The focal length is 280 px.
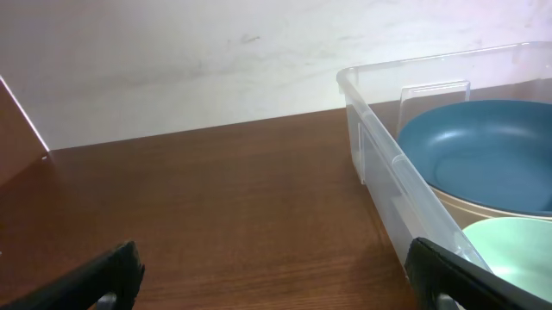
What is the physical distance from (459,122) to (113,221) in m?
0.497

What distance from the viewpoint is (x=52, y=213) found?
0.434 metres

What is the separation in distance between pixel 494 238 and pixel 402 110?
0.742 ft

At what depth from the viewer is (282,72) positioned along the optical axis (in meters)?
0.581

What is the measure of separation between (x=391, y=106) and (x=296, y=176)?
171 mm

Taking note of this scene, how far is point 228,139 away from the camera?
1.870 feet

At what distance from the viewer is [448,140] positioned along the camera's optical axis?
0.370 meters

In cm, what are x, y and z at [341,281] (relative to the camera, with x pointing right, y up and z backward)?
(6.2, -12.1, -26.8)

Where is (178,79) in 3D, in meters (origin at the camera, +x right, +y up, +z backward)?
(-0.206, 0.159, -0.584)

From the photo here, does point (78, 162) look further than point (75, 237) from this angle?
Yes

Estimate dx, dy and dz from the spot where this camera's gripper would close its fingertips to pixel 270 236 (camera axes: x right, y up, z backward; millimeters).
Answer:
(-6, -62, -235)

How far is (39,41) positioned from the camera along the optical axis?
543mm

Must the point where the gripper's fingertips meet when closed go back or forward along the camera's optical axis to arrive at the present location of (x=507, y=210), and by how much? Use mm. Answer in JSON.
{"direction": "forward", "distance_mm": 130}

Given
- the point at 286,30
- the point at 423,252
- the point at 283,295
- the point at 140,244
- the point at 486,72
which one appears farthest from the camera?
the point at 286,30

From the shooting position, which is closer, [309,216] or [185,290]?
[185,290]

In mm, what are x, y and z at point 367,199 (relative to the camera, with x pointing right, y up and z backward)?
(117, -56, -359)

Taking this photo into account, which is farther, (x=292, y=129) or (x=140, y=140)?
(x=140, y=140)

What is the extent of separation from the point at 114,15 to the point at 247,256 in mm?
512

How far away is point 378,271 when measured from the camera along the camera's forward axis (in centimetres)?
27.1

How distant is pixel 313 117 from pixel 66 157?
55.0 centimetres

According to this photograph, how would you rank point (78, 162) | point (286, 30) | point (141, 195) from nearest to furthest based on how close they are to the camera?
point (141, 195) < point (286, 30) < point (78, 162)

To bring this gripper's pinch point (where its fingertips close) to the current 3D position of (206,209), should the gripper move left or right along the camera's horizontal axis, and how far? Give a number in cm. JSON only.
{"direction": "left", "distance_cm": 9.6}

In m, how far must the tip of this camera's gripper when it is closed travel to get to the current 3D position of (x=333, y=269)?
0.210

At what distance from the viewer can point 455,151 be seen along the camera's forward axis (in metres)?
0.362

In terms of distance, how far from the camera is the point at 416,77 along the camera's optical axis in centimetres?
38.1

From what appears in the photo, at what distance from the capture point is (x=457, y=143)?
367 millimetres

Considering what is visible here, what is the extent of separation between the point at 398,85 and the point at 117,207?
1.475ft
